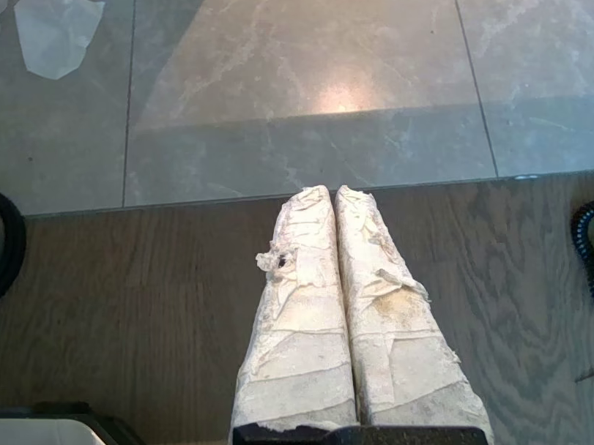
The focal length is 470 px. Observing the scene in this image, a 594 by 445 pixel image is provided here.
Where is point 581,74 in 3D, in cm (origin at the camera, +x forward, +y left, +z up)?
(82.9, -49.6, 25.8)

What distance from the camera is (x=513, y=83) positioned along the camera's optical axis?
2.715 feet

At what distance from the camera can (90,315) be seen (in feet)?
2.354

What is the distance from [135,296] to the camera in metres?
0.724

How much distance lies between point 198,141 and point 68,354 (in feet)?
1.295

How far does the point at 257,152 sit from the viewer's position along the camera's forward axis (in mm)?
799

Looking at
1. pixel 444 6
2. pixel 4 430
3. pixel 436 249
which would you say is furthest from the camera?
pixel 444 6

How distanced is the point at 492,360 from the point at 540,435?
113 millimetres

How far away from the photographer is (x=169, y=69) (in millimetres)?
862

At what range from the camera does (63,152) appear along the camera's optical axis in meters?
0.812

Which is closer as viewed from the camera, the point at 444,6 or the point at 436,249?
the point at 436,249

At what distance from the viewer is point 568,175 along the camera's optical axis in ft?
2.504

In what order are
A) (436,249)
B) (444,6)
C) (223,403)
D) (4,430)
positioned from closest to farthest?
(4,430) → (223,403) → (436,249) → (444,6)

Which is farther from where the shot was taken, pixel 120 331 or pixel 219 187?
pixel 219 187

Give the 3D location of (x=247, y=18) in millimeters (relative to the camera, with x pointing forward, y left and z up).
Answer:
(896, 95, 385)

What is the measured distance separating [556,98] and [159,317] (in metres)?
0.751

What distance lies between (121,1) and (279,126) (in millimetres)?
427

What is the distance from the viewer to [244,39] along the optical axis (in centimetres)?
88.0

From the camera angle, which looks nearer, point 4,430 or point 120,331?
point 4,430

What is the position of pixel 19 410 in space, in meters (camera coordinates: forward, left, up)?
(0.452, 0.271, -0.184)

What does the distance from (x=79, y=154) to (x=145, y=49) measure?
23.5 cm

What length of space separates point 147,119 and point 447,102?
521 millimetres

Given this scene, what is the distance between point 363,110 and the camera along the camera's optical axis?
820mm
